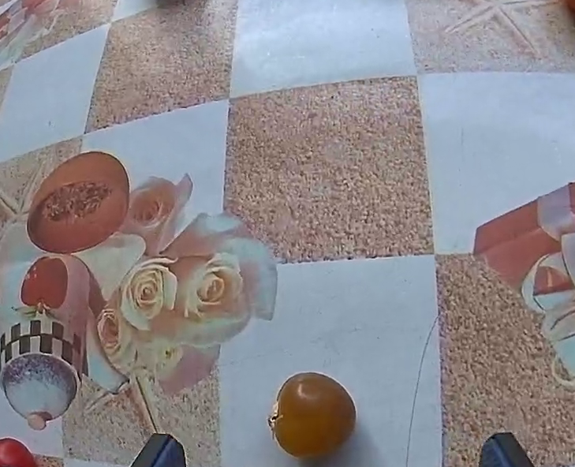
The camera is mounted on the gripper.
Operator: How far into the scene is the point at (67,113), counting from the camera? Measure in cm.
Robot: about 19.6cm
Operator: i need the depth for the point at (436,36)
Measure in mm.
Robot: about 158mm
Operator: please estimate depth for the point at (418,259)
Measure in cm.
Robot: about 13.6cm
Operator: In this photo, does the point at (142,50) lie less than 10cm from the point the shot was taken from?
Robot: no
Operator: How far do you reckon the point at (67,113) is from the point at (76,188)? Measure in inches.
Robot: about 1.6in
